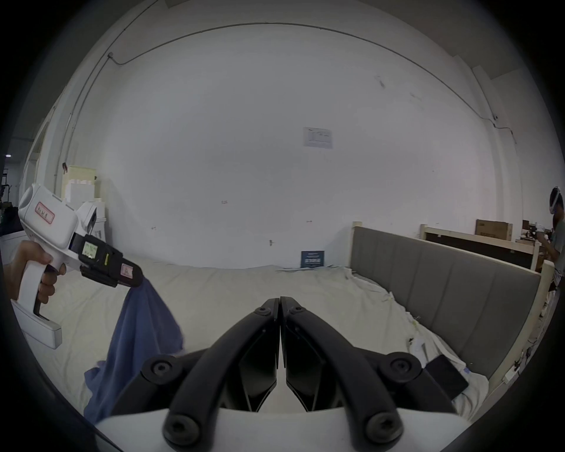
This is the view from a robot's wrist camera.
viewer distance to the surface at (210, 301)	65.4 centimeters
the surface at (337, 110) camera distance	111.9 centimeters
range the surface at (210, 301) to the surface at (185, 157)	105.9 centimeters
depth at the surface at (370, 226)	123.3 centimeters
